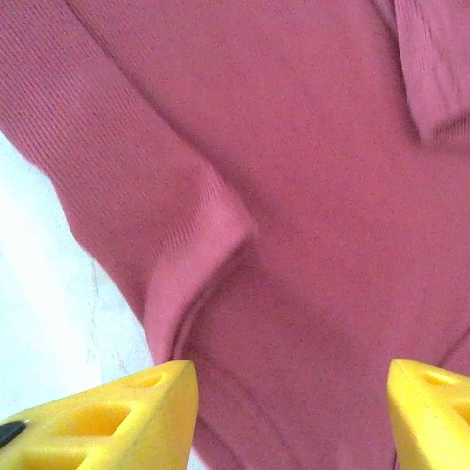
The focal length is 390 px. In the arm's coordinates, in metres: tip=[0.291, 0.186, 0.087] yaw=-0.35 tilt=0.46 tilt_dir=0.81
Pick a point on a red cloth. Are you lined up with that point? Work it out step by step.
Red cloth: at (321, 191)
Spot straight below the gripper: (257, 310)
Error right in the picture ≈ 0.028 m
Error up in the picture ≈ 0.051 m
Picture right, in the arm's axes = (cos(yaw), sin(yaw)) = (cos(-0.35), sin(-0.35)) = (0.939, -0.343)
Picture up, in the arm's axes = (-sin(yaw), cos(yaw)) = (0.343, 0.939)
Move = error right · picture right + error up · picture up = 0.028 · (0.939, -0.343) + 0.051 · (0.343, 0.939) = (0.044, 0.038) m
Target = tip + move = (0.291, 0.186) + (0.044, 0.038) = (0.335, 0.224) m
Distance to move = √(0.044² + 0.038²) = 0.058 m
Lined up (within 0.02 m)? 0.058 ≥ 0.02, so no
